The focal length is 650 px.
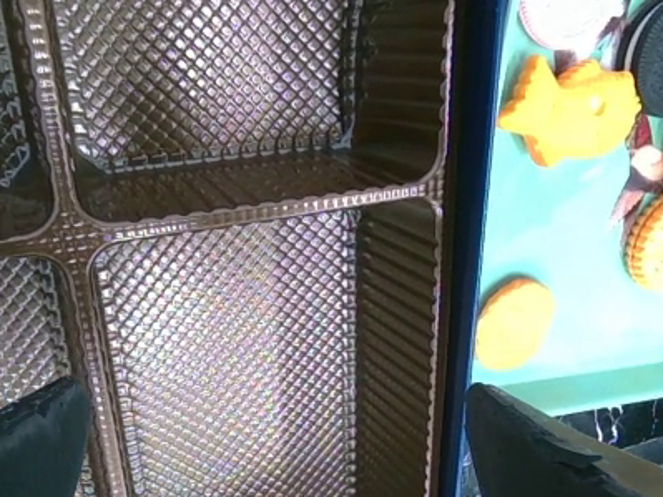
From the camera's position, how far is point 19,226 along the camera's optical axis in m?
0.147

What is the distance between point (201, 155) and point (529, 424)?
12.7cm

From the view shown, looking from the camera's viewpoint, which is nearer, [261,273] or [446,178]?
[446,178]

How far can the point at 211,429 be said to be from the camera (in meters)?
0.227

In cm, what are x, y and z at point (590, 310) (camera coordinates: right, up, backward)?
(12.3, -3.0, -31.4)

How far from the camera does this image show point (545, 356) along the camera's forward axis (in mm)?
311

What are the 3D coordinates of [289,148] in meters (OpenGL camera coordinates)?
(-0.014, 0.031, -0.210)

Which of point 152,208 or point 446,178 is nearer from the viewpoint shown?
point 152,208

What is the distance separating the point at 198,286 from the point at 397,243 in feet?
0.215

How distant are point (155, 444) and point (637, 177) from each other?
0.234m

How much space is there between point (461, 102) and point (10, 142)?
123mm

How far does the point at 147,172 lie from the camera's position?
0.629ft

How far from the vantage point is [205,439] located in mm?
227

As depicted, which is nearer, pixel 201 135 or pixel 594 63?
pixel 201 135

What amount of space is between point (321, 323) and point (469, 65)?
103 millimetres

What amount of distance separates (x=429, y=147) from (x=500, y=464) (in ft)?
0.296

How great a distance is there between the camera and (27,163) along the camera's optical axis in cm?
17.7

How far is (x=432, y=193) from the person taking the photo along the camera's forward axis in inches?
7.20

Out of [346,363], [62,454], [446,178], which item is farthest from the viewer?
[346,363]

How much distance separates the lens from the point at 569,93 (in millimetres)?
249

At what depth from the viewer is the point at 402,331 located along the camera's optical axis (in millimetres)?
213

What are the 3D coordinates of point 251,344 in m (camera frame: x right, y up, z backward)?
(-0.028, -0.034, -0.224)

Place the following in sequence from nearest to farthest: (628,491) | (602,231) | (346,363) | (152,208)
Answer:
1. (628,491)
2. (152,208)
3. (346,363)
4. (602,231)
